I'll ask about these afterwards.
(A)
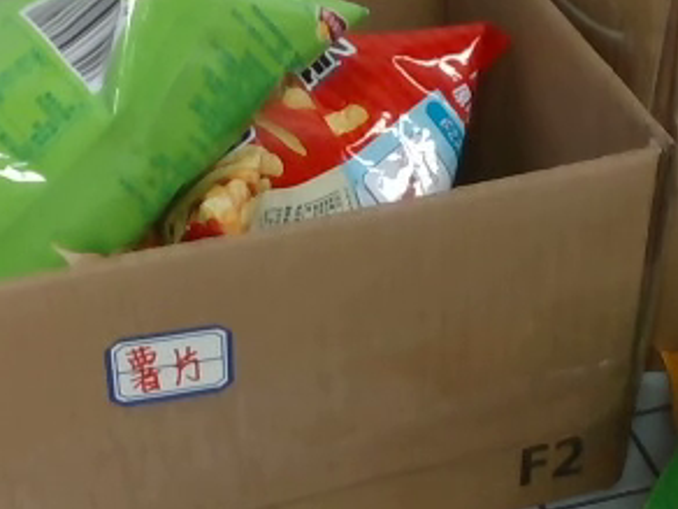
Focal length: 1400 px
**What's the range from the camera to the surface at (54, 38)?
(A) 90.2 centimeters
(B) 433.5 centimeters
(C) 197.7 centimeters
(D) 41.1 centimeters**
(D) 41.1 centimeters

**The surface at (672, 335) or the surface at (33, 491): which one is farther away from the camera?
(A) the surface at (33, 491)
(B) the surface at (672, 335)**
(B) the surface at (672, 335)

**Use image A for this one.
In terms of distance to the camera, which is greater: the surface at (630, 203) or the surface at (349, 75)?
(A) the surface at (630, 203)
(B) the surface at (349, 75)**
(B) the surface at (349, 75)

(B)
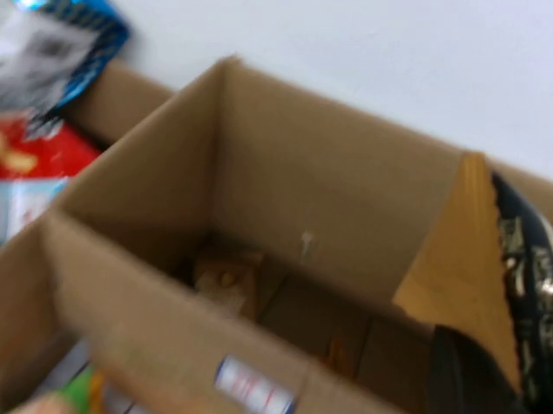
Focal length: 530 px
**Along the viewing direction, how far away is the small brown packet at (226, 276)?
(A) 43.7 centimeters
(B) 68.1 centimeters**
(A) 43.7 centimeters

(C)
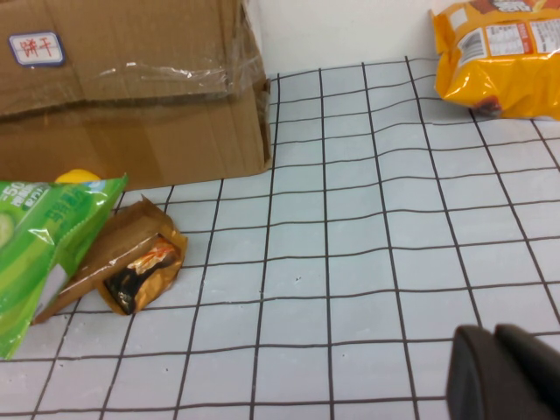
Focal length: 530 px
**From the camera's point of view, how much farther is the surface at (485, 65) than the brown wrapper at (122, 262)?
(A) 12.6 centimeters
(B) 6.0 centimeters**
(B) 6.0 centimeters

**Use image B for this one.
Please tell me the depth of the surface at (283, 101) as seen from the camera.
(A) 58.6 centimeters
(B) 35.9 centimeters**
(B) 35.9 centimeters

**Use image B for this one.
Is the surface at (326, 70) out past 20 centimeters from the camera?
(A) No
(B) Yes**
(B) Yes

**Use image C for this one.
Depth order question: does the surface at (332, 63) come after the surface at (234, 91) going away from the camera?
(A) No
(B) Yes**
(B) Yes

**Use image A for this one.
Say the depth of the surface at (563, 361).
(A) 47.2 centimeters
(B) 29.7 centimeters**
(A) 47.2 centimeters

